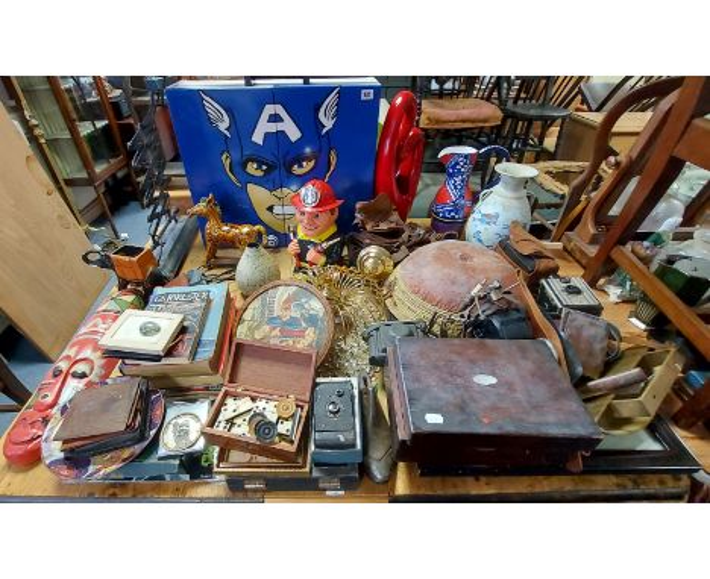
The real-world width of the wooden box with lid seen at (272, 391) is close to sixteen centimetres.
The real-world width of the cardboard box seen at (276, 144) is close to forty-eight centimetres.
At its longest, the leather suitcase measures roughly thirty-two centimetres.
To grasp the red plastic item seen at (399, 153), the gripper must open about eleven centimetres.
